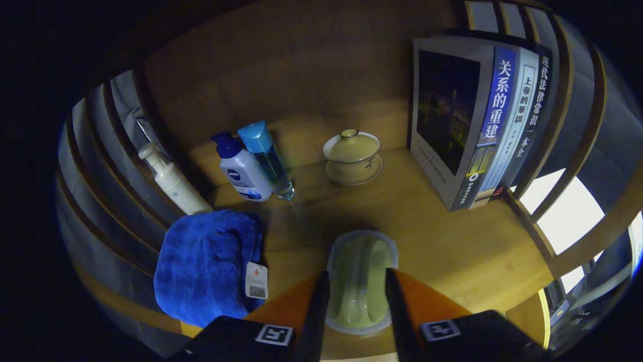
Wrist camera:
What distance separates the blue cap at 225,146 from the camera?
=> 0.261 m.
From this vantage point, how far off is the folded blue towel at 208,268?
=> 0.177 m.
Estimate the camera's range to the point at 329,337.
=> 0.156 m.
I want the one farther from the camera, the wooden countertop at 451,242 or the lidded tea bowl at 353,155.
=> The lidded tea bowl.
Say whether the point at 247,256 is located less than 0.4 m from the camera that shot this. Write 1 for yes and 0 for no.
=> 1
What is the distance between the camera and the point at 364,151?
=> 0.279 m.
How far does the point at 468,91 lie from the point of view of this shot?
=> 0.144 m.
